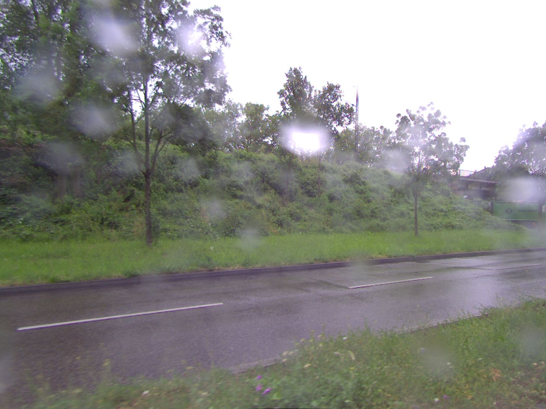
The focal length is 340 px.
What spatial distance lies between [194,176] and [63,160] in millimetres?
6578

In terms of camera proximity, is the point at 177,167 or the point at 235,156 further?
the point at 235,156

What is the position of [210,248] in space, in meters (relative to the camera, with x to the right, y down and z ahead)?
(-2.17, 1.48, 11.75)

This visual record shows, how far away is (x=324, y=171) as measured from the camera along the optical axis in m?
28.8

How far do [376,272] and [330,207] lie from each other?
936 centimetres

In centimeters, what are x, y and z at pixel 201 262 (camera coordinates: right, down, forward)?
(-203, 159, 965)

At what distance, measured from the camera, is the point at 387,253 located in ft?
41.9

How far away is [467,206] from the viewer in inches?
1227

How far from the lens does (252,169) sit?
24.7 meters

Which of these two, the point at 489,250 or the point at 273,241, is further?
the point at 489,250

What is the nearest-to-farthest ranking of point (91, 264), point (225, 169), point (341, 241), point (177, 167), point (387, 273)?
point (91, 264) < point (387, 273) < point (341, 241) < point (177, 167) < point (225, 169)

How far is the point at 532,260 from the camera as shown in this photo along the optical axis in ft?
37.6

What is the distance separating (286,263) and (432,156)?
11363 millimetres

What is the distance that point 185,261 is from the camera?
969cm

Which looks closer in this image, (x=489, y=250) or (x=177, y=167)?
(x=489, y=250)

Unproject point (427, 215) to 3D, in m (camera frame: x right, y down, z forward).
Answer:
(12.13, 0.85, 25.80)

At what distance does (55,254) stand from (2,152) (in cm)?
1080

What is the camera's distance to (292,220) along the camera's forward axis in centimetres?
1898

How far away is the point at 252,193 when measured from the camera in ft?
67.7

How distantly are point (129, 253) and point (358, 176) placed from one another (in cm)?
2159

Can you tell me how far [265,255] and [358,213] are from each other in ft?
45.2

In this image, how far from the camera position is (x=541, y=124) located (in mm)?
25203

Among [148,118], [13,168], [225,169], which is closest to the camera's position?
[148,118]
